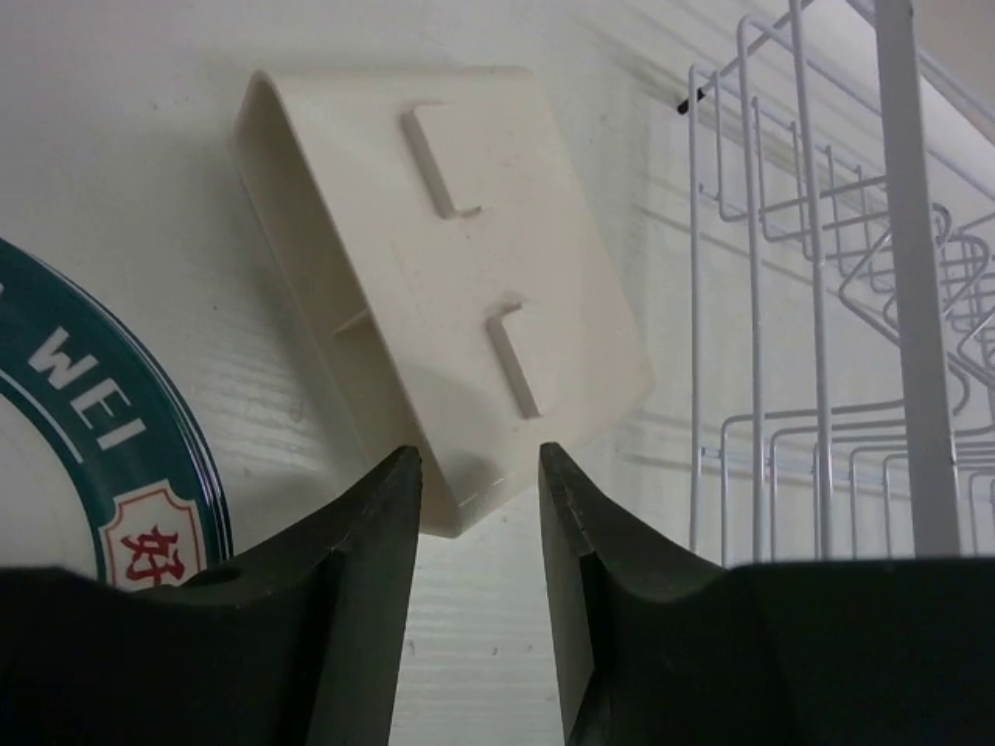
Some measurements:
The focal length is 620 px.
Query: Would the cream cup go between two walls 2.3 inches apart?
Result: no
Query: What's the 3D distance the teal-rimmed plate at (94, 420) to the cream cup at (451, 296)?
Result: 3.4 inches
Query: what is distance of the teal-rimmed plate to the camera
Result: 5.3 inches
